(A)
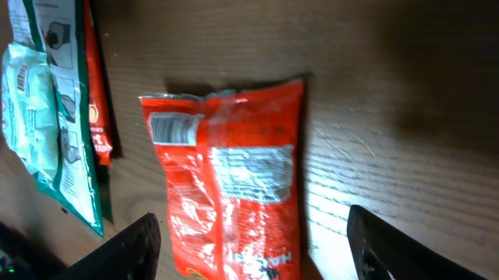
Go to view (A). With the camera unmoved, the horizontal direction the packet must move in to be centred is right.
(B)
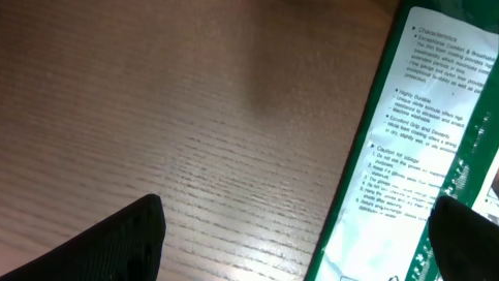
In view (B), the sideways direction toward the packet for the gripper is right.
